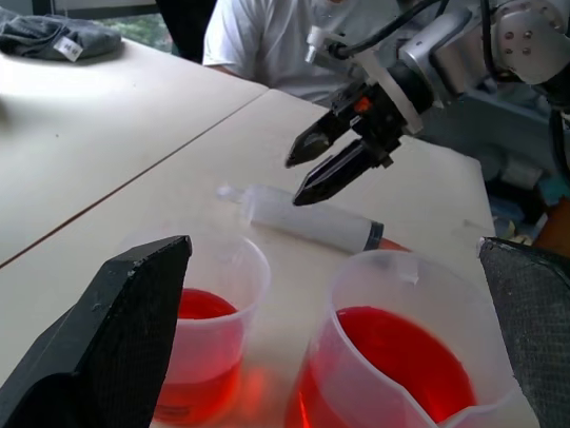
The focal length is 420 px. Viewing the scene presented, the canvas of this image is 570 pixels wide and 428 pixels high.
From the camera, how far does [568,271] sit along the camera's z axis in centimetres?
6.9

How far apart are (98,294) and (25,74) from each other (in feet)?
2.001

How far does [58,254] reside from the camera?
304 millimetres

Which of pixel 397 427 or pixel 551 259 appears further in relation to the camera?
pixel 397 427

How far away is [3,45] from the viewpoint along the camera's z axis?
1.913 feet

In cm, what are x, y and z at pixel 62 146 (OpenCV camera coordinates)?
(-22.8, -7.0, 43.0)

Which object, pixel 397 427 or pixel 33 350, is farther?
pixel 397 427

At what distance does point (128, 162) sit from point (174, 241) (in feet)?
1.214

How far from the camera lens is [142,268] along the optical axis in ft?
0.246

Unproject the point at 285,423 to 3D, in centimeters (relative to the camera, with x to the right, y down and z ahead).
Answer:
(0.0, 12.0, 23.5)

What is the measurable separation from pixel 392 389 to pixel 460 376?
7.8 cm

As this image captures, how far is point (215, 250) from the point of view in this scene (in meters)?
0.245

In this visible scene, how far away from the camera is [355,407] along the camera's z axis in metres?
0.172

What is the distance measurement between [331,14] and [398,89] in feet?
2.449

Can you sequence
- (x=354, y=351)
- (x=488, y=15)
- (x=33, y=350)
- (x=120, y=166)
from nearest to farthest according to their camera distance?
(x=33, y=350) → (x=354, y=351) → (x=488, y=15) → (x=120, y=166)

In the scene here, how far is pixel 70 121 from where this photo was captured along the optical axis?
0.476 m

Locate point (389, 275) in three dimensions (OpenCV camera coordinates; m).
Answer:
(0.059, 0.035, 0.236)

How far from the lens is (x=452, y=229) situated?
47.1 cm

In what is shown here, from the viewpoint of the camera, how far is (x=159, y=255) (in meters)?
0.083

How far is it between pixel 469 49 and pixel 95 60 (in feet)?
1.885

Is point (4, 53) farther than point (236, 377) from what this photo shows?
Yes

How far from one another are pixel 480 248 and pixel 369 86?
24.9 centimetres

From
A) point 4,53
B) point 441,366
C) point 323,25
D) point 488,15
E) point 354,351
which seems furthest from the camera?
point 323,25
